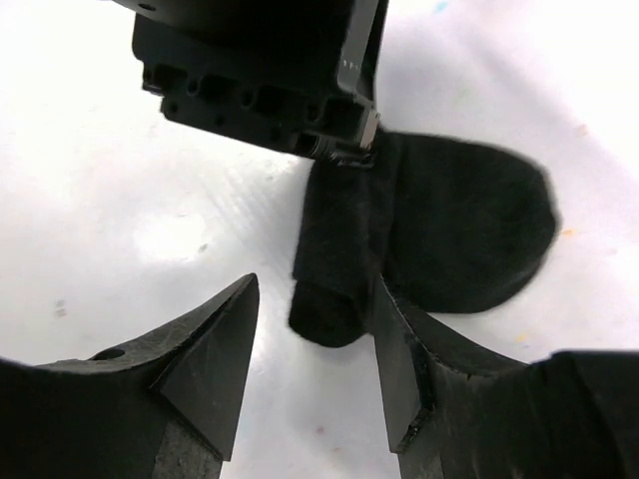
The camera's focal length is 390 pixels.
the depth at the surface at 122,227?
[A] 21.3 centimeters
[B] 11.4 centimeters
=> [A]
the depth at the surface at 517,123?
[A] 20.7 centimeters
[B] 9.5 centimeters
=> [A]
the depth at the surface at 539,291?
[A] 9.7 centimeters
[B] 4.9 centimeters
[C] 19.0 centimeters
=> [C]
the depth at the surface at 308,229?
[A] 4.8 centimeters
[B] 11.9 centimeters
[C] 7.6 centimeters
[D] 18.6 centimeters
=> [D]
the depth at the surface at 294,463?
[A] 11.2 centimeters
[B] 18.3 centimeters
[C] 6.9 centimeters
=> [B]
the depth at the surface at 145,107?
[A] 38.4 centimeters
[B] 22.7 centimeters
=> [B]
